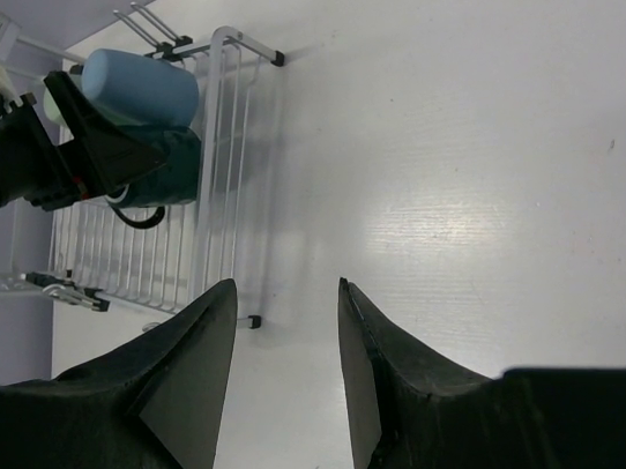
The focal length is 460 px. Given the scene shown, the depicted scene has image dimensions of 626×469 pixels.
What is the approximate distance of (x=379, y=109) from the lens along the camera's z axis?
0.434m

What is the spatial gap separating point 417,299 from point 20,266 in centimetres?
59.8

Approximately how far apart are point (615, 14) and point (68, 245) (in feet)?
2.556

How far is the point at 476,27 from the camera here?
38.6 cm

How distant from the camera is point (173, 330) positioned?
0.099 m

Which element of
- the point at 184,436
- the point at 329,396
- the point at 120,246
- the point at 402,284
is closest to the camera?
the point at 184,436

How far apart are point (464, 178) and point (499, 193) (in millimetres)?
31

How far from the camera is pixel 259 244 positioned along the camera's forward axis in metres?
0.512

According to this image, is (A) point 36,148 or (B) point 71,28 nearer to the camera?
(A) point 36,148

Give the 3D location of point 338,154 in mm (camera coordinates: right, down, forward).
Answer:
(26, -81, 458)

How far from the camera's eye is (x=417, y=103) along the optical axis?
16.25 inches

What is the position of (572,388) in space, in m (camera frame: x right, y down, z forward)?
(0.019, 0.011, 0.033)

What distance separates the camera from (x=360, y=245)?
438mm

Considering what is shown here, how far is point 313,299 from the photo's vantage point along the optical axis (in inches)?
18.35

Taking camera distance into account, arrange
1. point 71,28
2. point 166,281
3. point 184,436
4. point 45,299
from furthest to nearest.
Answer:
point 45,299 > point 71,28 > point 166,281 > point 184,436

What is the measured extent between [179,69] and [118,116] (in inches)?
3.51

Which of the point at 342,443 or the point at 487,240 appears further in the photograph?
the point at 342,443

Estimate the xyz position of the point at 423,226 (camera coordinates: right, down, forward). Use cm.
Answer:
(9.7, -0.7, 40.3)

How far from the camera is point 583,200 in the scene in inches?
13.17

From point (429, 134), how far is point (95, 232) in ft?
1.796

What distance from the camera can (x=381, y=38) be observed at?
0.437m

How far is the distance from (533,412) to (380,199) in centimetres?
40.3
